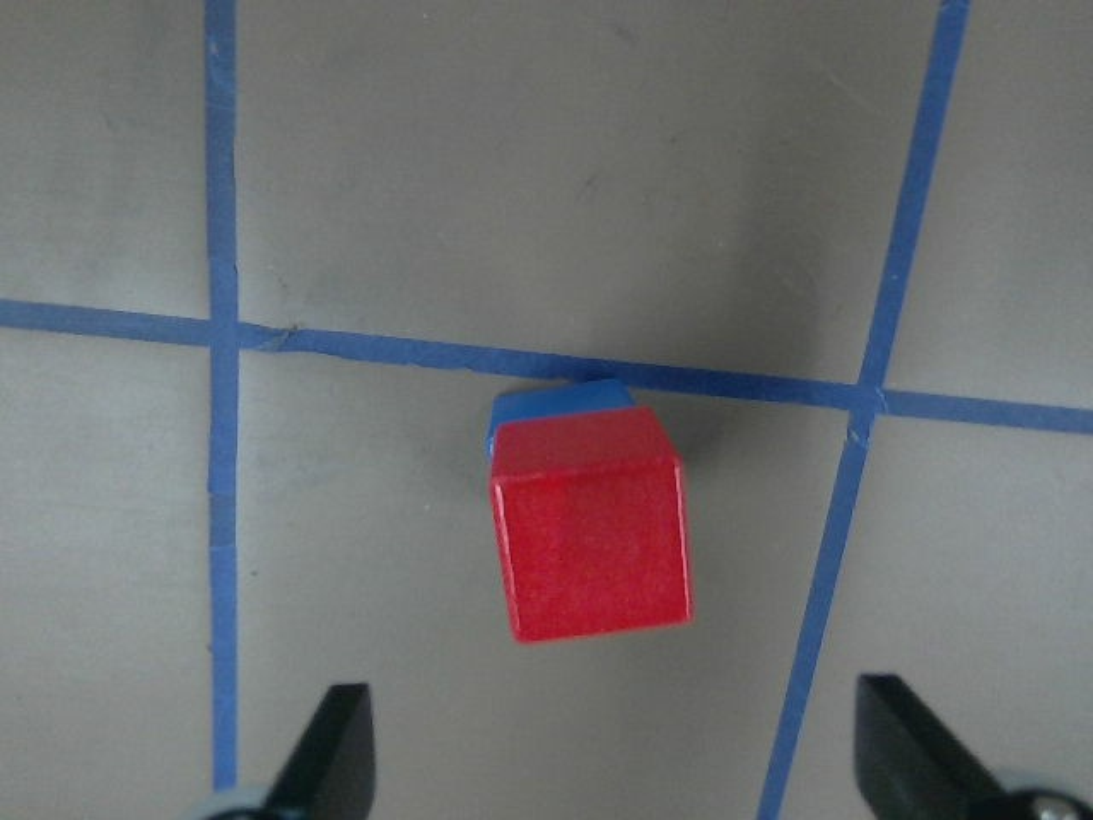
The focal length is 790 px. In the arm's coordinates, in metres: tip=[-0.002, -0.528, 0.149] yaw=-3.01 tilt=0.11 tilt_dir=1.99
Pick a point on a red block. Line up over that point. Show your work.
Red block: pixel (586, 486)
Spot straight below the gripper: (588, 588)
Error right in the image ≈ 0.000 m
Error up in the image ≈ 0.029 m
Image right, in the arm's axes = (cos(yaw), sin(yaw)) = (cos(-3.01), sin(-3.01)) = (-0.991, -0.131)
Image up, in the arm's axes = (-sin(yaw), cos(yaw)) = (0.131, -0.991)
Move = error right × image right + error up × image up = 0.000 × (-0.991, -0.131) + 0.029 × (0.131, -0.991) = (0.004, -0.029) m
Target = tip + move = (-0.002, -0.528) + (0.004, -0.029) = (0.002, -0.557) m
Length of the move = √(0.004² + (-0.029)²) = 0.029 m
Lined up to begin with (within 0.02 m)? 0.029 ≥ 0.02, so no
